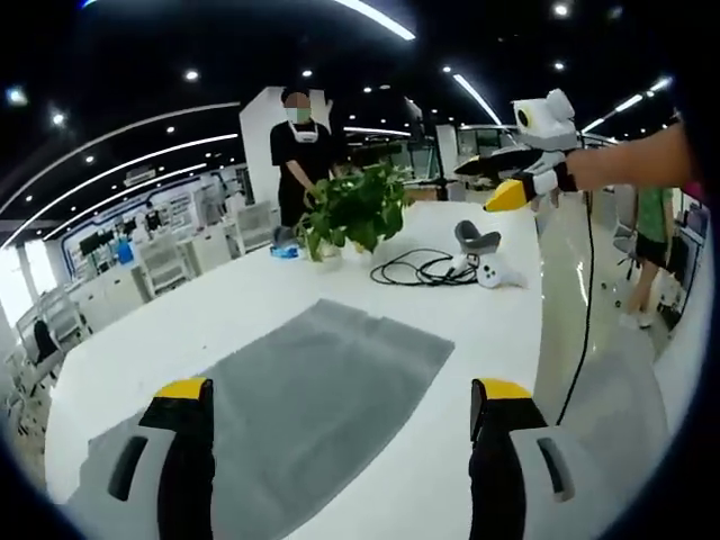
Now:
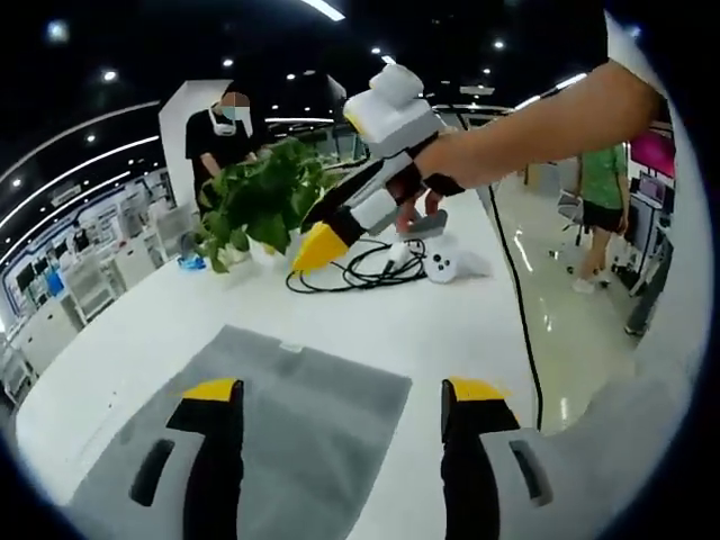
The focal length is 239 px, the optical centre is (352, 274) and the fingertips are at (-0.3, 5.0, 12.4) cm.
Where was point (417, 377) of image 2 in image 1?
[458, 344]
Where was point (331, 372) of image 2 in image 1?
[401, 334]
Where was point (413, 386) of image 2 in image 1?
[455, 350]
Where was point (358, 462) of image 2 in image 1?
[408, 393]
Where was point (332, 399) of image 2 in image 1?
[399, 351]
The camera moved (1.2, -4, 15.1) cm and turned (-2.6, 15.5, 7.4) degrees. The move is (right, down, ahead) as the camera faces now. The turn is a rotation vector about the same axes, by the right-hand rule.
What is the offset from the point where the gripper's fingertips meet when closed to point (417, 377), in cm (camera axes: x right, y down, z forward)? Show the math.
In image 1: (458, 344)
Lens distortion: small
Without the rotation = (458, 344) rotated by (2.6, -15.5, -7.4) degrees = (393, 318)
Disparity in y = 318 - 377 = -59 px
Pixels from centre = 318 - 274 = 44 px
Depth = (focal length × move down - pixels from centre × move ahead) / disparity = (239 × (-4) - 44 × 15.1) / (-59) = (-956 - 664.4) / (-59) = -1620.4 / (-59) = 27.5 cm
Right of the camera ≈ 8.2 cm
Down from the camera ≈ 13.0 cm
From the fingertips = (right, down, depth) - fingertips = (8.2, 13.0, 27.5) - (-0.3, 5.0, 12.4) = (8.5, 8.0, 15.1) cm
Between the fingers? no
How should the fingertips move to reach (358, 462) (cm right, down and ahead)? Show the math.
In image 1: (408, 393)
Lens distortion: too large to triangulate
Depth ≈ 18.3 cm
Right of the camera ≈ 0.5 cm
Down from the camera ≈ 18.7 cm
From the fingertips = (right, down, depth) - fingertips = (0.5, 18.7, 18.3) - (-0.3, 5.0, 12.4) = (0.8, 13.7, 5.9) cm
Between the fingers? no
